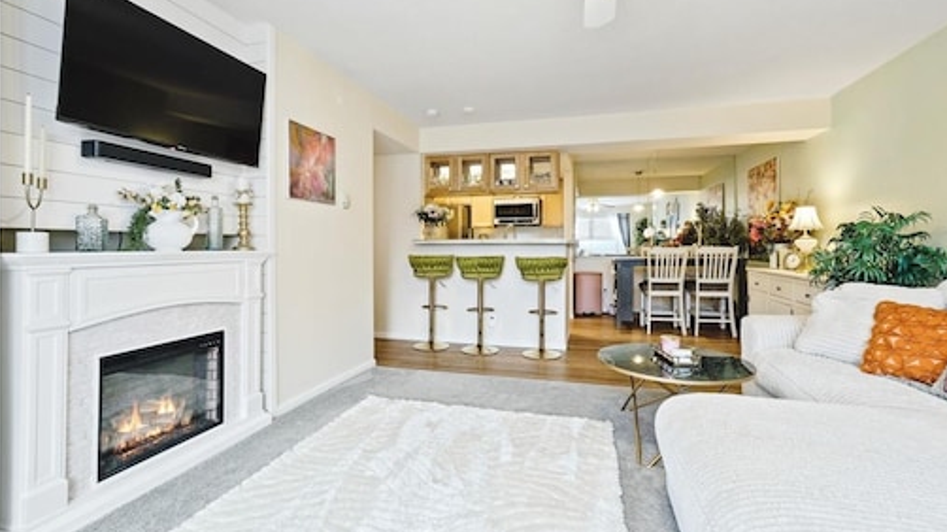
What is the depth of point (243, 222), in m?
2.713
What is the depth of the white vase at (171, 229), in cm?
215.2
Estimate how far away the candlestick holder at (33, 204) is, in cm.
165.6
